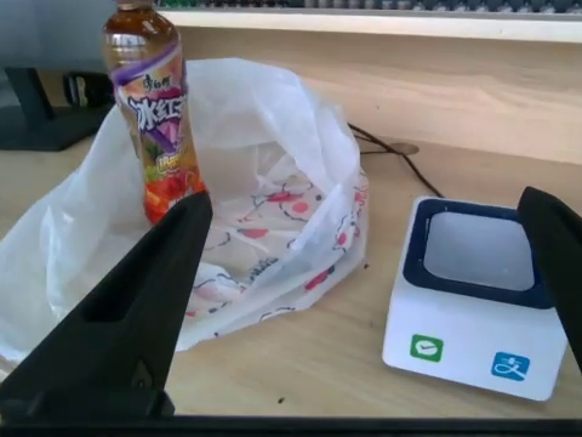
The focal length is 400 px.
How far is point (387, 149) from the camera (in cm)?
59.2
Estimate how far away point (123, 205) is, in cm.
39.9
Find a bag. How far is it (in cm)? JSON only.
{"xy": [269, 266], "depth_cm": 33.4}
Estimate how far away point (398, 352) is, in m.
0.25
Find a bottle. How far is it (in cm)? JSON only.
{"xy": [142, 44], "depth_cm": 32.4}
